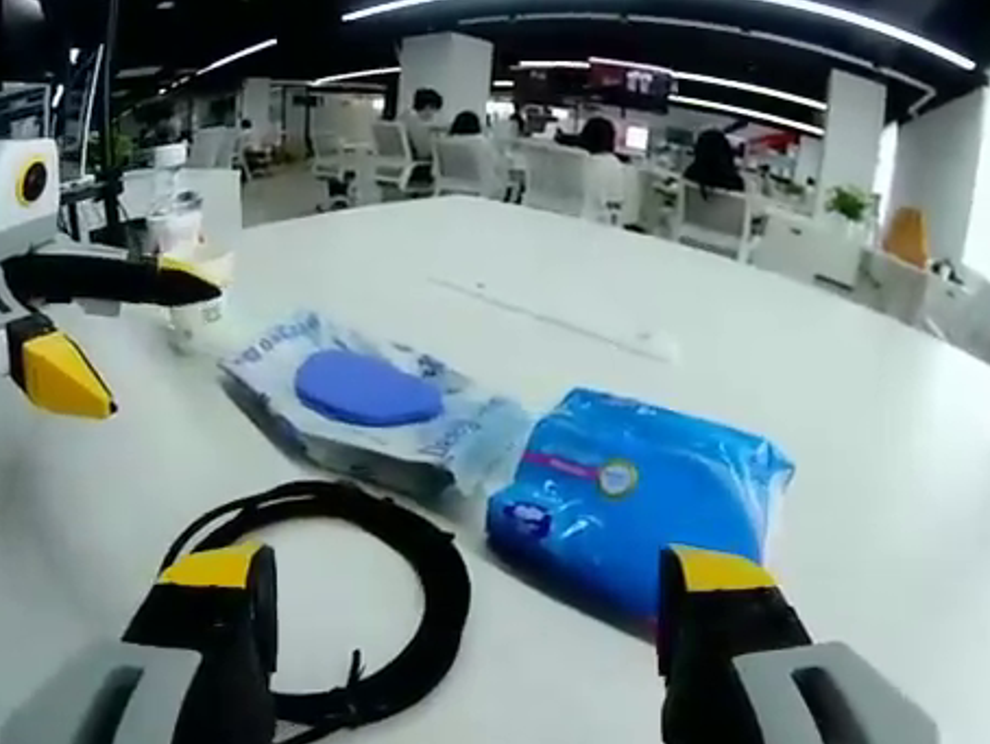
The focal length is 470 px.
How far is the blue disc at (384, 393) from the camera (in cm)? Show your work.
Physical span: about 10.1 cm
Edges: (295, 378), (441, 403)
Span in the image = sqrt((441 - 295)^2 + (403 - 378)^2) = 148 px
Depth = focal length * physical span / span in the image = 470 * 10.1 / 148 = 32.1 cm
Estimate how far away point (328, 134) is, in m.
4.81
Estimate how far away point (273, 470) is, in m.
0.25
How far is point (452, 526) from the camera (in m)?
0.23
